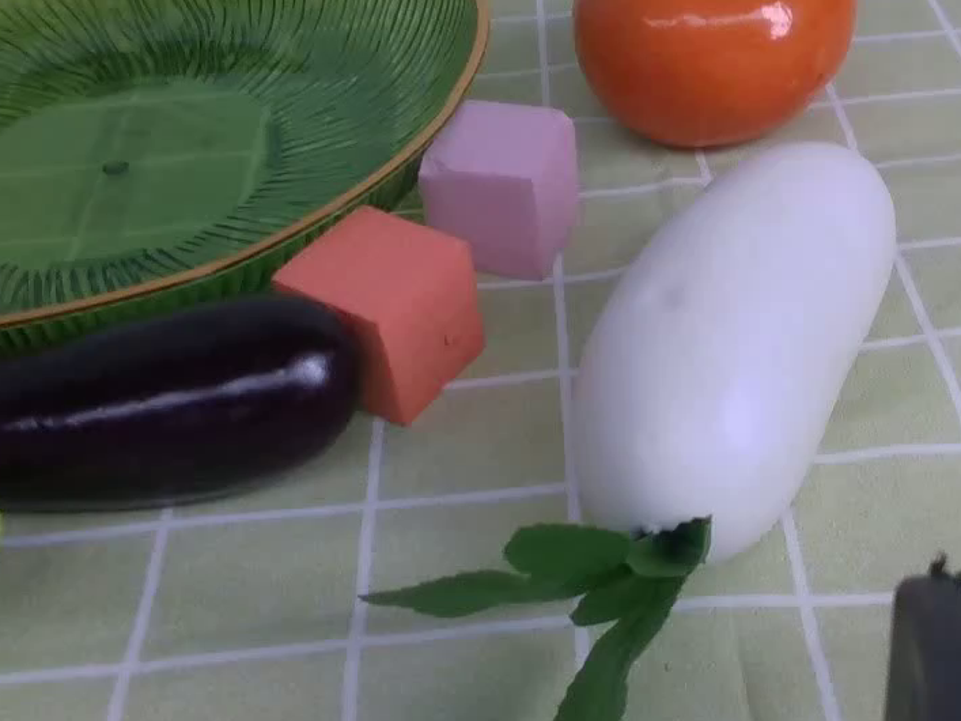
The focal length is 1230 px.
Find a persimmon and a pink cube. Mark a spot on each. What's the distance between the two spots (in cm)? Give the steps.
Persimmon: pixel (711, 17), depth ≈ 34.9 cm
Pink cube: pixel (500, 159), depth ≈ 33.1 cm
Gap across the image ≈ 7.2 cm
Depth gap = 34.9 - 33.1 = 1.8 cm
Distance = sqrt(gap across the image^2 + depth gap^2) = sqrt(7.2^2 + 1.8^2) = 7.4 cm
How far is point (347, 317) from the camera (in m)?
0.288
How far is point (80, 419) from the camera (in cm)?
27.2
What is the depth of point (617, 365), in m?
0.242
